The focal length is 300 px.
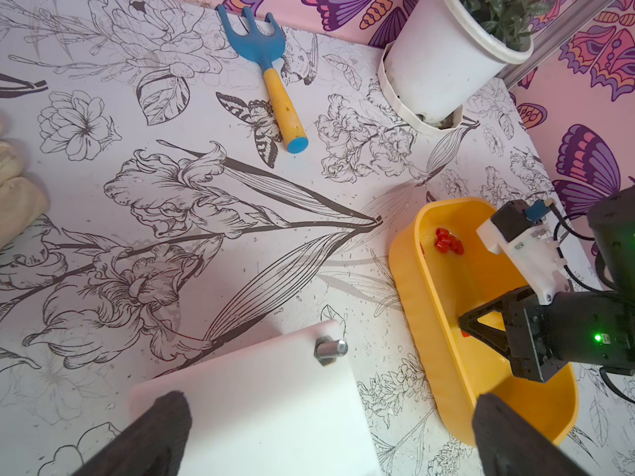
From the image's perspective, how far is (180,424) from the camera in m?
0.092

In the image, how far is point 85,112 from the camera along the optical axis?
272 millimetres

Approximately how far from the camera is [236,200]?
298 mm

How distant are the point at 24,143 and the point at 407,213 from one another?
37.7 cm

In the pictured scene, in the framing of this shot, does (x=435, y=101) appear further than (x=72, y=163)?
Yes

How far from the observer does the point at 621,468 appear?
38.4 cm

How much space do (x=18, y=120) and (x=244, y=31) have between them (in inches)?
9.87

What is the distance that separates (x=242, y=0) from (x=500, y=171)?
1.571ft

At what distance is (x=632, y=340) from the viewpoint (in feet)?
0.664

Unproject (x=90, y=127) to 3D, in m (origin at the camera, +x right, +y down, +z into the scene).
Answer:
(-0.195, -0.089, 0.269)

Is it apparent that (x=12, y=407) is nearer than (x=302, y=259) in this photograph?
Yes

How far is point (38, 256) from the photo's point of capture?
22.4cm

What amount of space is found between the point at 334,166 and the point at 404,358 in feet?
0.731

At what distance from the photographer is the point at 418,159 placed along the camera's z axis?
0.435m

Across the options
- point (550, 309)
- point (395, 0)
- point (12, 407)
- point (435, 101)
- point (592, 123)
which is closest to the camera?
point (12, 407)

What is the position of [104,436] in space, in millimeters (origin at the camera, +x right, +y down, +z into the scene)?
(-141, 124, 203)

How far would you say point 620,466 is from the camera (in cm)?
38.5

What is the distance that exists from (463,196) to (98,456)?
48.1cm

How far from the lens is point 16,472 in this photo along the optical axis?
0.184 metres

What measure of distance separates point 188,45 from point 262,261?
0.245 metres

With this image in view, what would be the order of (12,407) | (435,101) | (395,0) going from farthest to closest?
(395,0), (435,101), (12,407)

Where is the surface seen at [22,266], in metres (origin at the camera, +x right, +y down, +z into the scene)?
(-0.205, 0.019, 0.218)

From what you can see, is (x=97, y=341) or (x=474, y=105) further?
(x=474, y=105)
